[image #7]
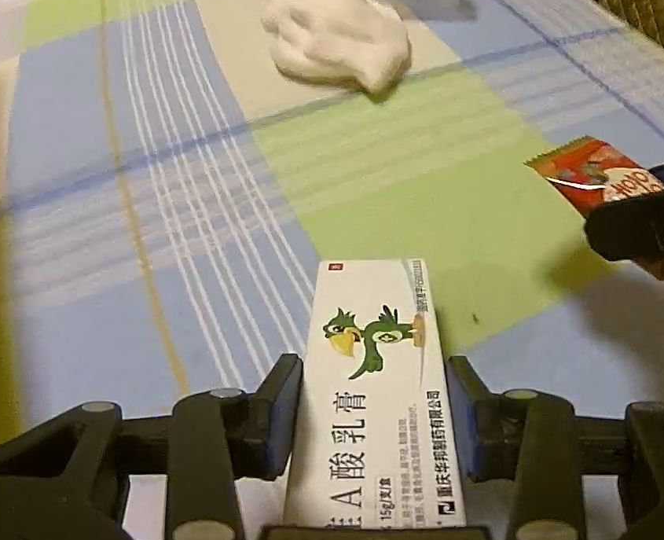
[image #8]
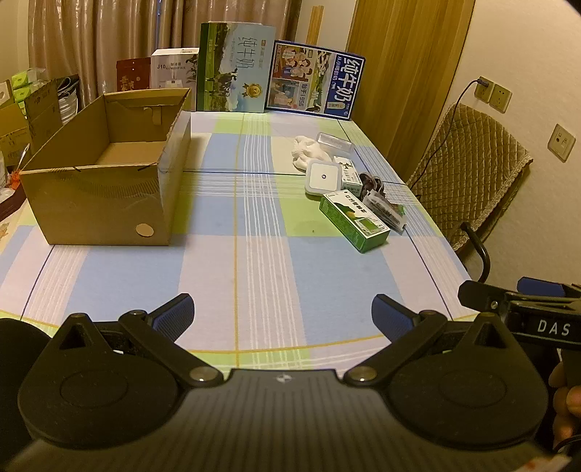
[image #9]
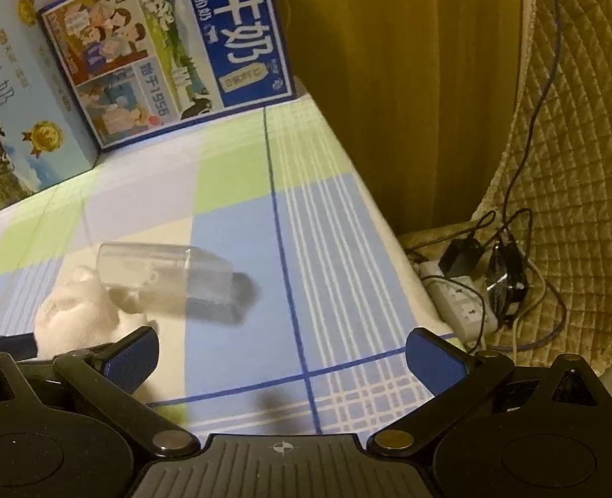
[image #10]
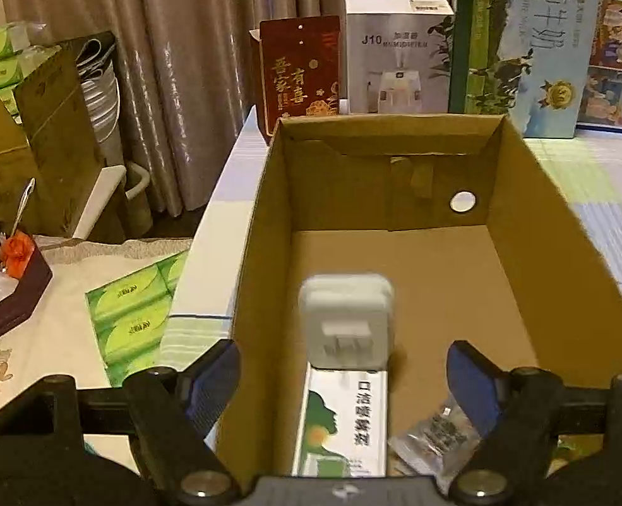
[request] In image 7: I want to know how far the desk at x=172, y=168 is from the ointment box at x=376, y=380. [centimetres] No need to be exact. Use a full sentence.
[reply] Measured in 3D, the distance from the desk at x=172, y=168 to the ointment box at x=376, y=380 is 20 cm.
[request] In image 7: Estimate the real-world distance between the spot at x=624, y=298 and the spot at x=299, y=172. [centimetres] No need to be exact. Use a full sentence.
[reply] As the crow flies, the spot at x=624, y=298 to the spot at x=299, y=172 is 17 cm.
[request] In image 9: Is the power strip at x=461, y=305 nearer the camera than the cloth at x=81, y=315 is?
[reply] no
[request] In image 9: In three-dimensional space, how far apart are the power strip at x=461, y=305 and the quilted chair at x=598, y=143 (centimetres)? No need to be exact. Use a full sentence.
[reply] The quilted chair at x=598, y=143 lies at a distance from the power strip at x=461, y=305 of about 33 cm.
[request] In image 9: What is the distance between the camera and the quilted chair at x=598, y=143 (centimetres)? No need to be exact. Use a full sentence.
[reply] The quilted chair at x=598, y=143 is at a depth of 41 cm.
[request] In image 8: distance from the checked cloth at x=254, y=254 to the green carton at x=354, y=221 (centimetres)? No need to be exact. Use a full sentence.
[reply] Going straight from the checked cloth at x=254, y=254 to the green carton at x=354, y=221 covers 16 cm.
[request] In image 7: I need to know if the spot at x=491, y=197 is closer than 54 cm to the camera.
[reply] yes
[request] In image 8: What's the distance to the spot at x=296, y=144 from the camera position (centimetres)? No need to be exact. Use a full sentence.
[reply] The spot at x=296, y=144 has a depth from the camera of 56 cm.
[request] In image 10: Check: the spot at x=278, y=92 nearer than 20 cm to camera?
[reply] no
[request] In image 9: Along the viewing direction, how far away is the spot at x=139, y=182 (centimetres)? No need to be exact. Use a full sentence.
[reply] The range from the camera to the spot at x=139, y=182 is 39 cm.
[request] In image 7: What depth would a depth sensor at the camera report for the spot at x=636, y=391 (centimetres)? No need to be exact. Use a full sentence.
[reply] The spot at x=636, y=391 sits 21 cm from the camera.
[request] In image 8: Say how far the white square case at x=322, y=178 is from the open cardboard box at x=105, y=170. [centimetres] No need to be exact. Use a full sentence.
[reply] The open cardboard box at x=105, y=170 lies at a distance from the white square case at x=322, y=178 of about 35 cm.
